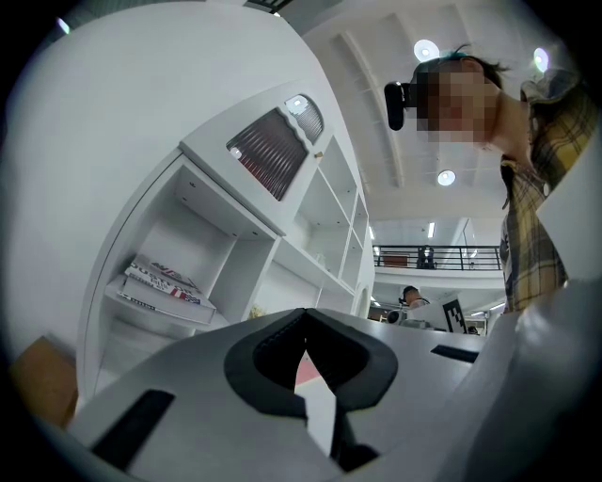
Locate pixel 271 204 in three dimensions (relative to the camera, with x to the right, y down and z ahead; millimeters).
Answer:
(-74, -86, 332)

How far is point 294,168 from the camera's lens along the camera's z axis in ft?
1.341

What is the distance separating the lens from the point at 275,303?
0.674 meters

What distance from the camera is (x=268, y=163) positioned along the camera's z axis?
336 mm

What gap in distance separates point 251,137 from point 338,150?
0.583m

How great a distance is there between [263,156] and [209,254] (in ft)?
1.216

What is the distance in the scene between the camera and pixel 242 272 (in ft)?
1.272

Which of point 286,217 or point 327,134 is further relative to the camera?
point 327,134

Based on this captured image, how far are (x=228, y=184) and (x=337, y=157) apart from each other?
2.330ft

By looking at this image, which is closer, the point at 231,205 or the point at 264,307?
the point at 231,205

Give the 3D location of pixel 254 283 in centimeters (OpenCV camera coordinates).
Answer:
(-11.8, 10.8, 33.5)

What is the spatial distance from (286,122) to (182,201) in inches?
16.11

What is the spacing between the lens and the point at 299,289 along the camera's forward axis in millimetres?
815

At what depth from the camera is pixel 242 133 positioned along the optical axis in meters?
0.268

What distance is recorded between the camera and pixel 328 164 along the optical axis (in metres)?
0.793

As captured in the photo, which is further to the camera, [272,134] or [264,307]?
[264,307]

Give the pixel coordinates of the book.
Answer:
(165, 289)

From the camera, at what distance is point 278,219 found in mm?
352
